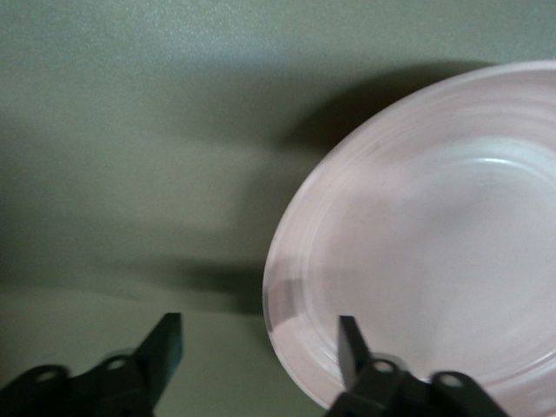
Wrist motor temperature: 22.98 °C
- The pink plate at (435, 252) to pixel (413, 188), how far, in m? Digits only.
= 0.038
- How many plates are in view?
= One plate
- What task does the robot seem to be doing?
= It seems to be reaching for a plate by its rim, perhaps to pick it up.
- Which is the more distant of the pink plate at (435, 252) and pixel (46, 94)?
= pink plate at (435, 252)
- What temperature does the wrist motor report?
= 22.98 °C
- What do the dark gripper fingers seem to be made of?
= They look like they are made of black plastic or dark-coated metal.
